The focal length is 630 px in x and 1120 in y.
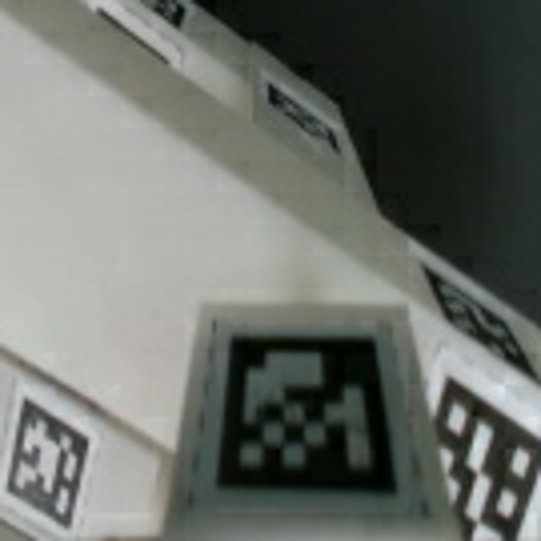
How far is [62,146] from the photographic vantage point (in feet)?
0.331

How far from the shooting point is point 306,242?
0.105m

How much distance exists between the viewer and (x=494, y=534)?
11.7 centimetres

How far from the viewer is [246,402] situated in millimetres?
76

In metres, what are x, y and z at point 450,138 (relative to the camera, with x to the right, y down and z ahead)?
(0.058, -0.024, 0.205)

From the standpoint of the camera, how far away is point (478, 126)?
0.204 metres

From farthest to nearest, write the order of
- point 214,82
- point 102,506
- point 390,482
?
point 102,506 → point 214,82 → point 390,482

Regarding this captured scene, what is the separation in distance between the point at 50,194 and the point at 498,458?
81 mm

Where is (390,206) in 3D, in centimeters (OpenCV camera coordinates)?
(3.9, -1.2, 20.9)

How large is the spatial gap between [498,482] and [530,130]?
0.110 meters

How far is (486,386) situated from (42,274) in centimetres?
7.7

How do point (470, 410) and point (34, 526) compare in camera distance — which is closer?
point (470, 410)

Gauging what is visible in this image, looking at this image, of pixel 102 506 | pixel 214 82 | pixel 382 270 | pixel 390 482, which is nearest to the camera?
pixel 390 482

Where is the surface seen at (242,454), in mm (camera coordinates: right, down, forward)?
(-3, 12, 71)

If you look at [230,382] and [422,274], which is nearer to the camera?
[230,382]

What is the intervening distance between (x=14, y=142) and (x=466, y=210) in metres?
0.151

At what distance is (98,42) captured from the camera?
0.363ft

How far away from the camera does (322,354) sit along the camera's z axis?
0.270 ft

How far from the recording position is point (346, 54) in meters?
0.199

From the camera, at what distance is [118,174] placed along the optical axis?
0.335 feet

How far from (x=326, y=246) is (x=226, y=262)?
17 mm

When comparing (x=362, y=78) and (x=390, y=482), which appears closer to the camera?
(x=390, y=482)

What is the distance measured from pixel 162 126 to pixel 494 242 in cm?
14.3
